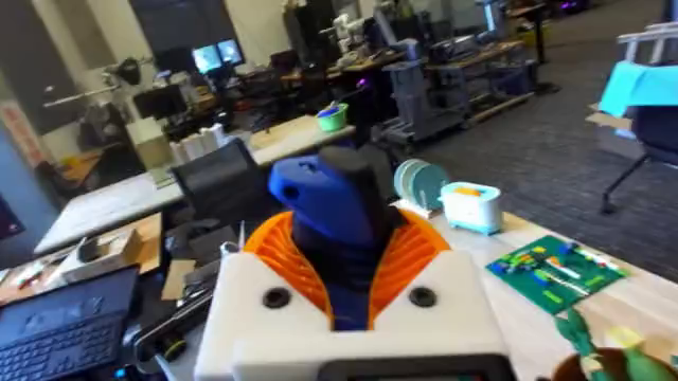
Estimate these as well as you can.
Looking through the camera, pixel (417, 52) is about 430 cm away.
The vector from pixel (143, 214) to pixel (417, 52) has a length of 331 cm.
When pixel (537, 130) and pixel (143, 214) are compared by distance to the camera, the closer is pixel (143, 214).
Looking at pixel (511, 219) and pixel (587, 275), the camera sits closer to pixel (587, 275).
